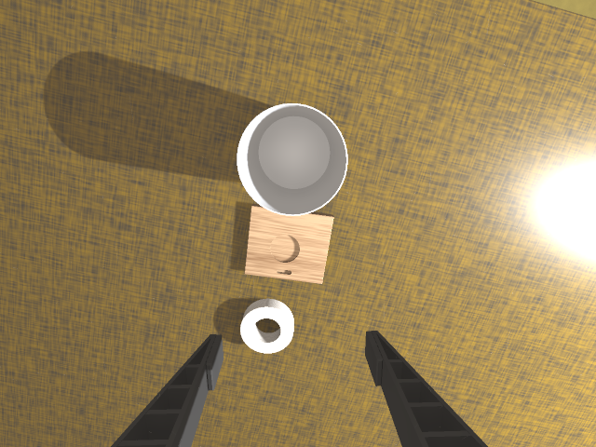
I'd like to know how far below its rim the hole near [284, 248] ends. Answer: 0.3 centimeters
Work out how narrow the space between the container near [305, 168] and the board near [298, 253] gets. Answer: 2.0 centimeters
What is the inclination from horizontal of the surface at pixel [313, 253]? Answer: 0 deg
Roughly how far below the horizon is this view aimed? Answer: 74 deg
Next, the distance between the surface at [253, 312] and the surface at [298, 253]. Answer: 8.4 centimeters
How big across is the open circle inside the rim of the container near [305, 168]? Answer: 8.2 centimeters
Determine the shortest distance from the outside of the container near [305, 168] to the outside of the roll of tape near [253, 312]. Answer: 13.0 centimeters
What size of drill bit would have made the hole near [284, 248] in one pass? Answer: 3.2 centimeters
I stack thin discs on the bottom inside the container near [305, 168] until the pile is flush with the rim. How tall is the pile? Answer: 9.2 centimeters
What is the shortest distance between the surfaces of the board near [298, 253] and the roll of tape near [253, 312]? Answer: 3.2 centimeters
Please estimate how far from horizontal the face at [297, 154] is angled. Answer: 0 deg
